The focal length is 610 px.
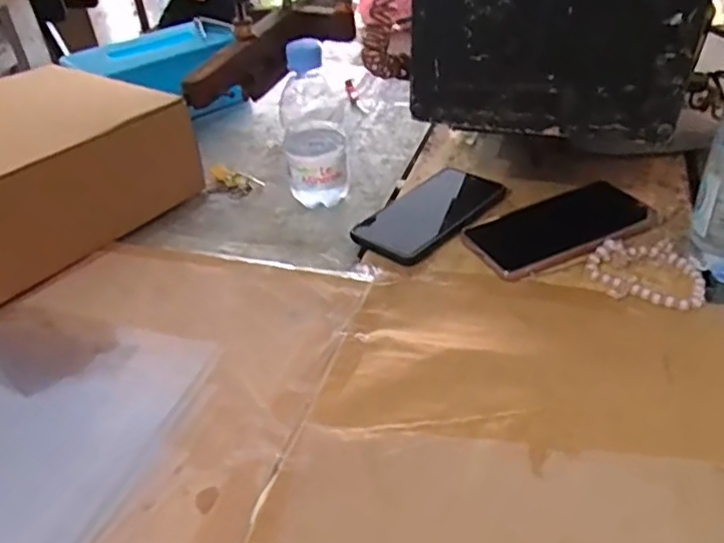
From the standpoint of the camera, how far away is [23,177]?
513 mm

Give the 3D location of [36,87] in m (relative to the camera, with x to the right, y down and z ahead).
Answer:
(-0.362, -0.205, 0.675)

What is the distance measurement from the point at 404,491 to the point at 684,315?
25.5 cm

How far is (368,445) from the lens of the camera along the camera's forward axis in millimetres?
383

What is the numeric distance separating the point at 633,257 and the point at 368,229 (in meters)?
0.247

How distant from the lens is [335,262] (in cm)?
55.0

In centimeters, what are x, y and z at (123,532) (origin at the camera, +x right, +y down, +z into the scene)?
(-13.8, 15.1, 35.2)

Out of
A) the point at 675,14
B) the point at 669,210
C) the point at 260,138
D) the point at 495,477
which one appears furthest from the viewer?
the point at 260,138

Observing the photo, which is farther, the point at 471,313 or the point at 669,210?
the point at 669,210

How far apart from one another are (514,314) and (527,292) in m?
0.032

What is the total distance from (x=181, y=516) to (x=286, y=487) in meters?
0.062

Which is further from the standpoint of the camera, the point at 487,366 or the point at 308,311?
the point at 308,311

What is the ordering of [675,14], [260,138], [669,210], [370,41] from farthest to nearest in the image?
[260,138]
[669,210]
[370,41]
[675,14]

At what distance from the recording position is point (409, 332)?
1.519 ft

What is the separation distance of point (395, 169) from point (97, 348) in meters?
0.361

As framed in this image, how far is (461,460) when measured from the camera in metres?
0.368

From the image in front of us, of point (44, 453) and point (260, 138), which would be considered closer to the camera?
point (44, 453)

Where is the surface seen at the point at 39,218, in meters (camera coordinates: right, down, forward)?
(-0.295, -0.048, 0.555)

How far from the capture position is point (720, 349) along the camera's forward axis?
1.382 ft

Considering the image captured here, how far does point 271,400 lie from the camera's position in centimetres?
41.6

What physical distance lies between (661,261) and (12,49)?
223.4cm

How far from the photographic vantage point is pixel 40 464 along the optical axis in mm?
655

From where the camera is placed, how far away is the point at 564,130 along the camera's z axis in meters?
0.473
